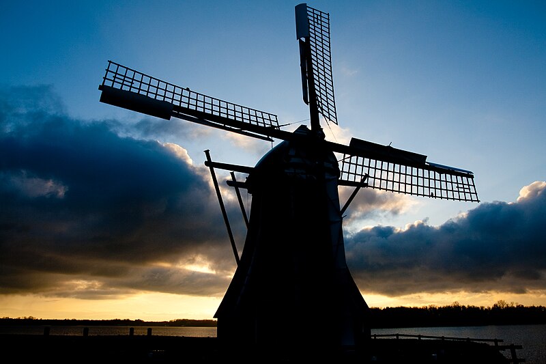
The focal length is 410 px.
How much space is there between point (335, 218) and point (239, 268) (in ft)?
16.3

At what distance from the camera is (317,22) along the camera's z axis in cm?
2272

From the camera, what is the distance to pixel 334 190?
18.8 m

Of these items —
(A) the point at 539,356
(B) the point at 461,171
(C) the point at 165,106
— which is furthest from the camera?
(A) the point at 539,356

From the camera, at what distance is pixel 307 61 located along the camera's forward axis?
69.2ft

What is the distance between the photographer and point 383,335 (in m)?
29.6

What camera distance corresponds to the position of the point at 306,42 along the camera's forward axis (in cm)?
2123

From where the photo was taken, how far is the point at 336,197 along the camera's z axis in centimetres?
1872

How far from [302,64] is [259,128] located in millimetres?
4745

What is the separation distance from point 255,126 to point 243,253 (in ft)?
19.8

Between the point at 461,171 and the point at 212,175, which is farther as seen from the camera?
the point at 461,171

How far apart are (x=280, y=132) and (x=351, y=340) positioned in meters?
9.47

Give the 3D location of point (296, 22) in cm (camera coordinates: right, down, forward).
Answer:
(121, -819, 2111)

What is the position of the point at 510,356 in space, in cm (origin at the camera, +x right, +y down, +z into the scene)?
(2984, 2190, 5156)

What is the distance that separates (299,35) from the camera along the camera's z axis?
20.8 metres

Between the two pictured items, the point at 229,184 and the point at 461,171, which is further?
the point at 461,171

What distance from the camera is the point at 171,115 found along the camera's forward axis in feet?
54.8

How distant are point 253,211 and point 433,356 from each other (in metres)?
10.0

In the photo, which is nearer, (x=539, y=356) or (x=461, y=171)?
(x=461, y=171)

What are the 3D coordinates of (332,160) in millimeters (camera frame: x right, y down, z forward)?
(2832, -1003, 19438)

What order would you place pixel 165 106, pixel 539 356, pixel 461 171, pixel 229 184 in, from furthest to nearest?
pixel 539 356
pixel 461 171
pixel 229 184
pixel 165 106

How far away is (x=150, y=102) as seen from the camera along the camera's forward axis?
1627cm

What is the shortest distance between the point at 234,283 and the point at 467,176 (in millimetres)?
14894
